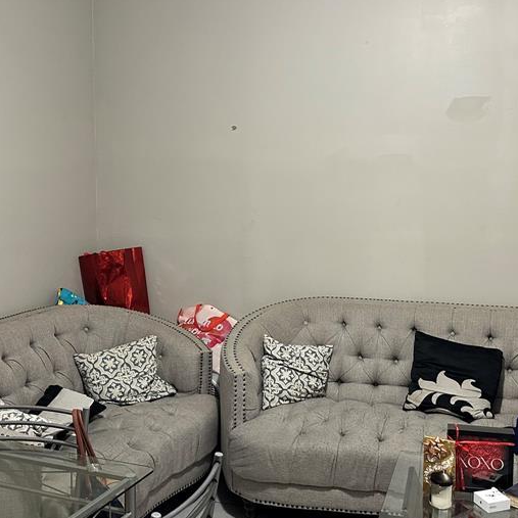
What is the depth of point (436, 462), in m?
2.42
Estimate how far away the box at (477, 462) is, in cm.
249.4
